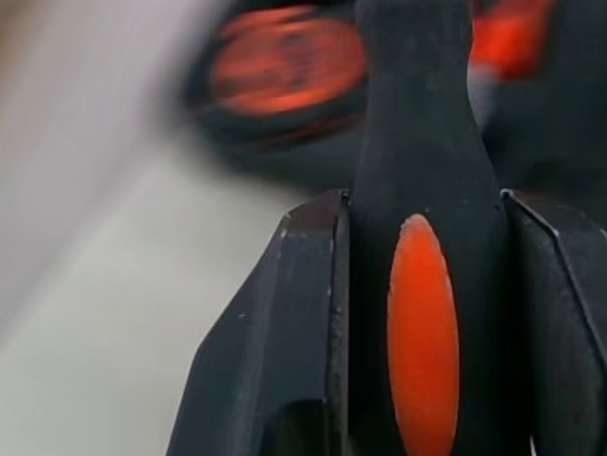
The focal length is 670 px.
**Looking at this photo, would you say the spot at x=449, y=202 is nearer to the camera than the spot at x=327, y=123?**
Yep.

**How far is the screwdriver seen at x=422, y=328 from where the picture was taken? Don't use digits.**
Eight centimetres.

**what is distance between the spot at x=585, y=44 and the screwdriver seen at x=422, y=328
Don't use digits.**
Eighteen centimetres.

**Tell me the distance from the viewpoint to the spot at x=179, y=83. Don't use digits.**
Twenty-five centimetres.

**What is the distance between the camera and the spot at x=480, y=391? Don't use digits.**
Seven centimetres.

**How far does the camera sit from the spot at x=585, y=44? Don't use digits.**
Twenty-two centimetres.

